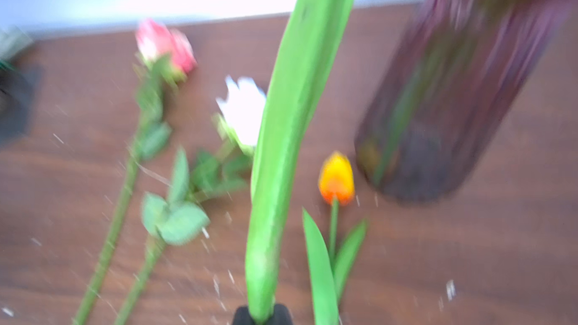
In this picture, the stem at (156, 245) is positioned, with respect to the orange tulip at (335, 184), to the left.
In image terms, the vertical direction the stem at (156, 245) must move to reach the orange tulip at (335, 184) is up.
